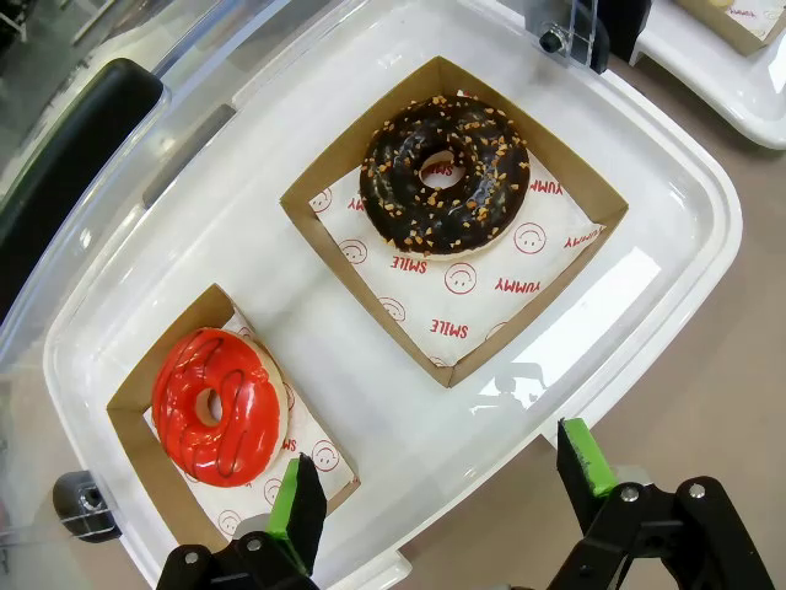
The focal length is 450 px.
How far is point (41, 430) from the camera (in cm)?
30.8
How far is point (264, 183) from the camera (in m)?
0.28
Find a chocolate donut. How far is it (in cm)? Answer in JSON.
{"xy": [424, 220], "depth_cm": 22.1}
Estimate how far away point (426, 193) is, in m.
0.22
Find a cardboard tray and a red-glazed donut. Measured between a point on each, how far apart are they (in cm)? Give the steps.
Cardboard tray: pixel (440, 76), depth ≈ 24.4 cm
Red-glazed donut: pixel (225, 454), depth ≈ 22.9 cm
Gap in the image plane ≈ 25.3 cm
Depth gap = 24.4 − 22.9 = 1.5 cm
Straight-line distance = √(gap in the image plane² + depth gap²) = √(25.3² + 1.5²) = 25.3 cm
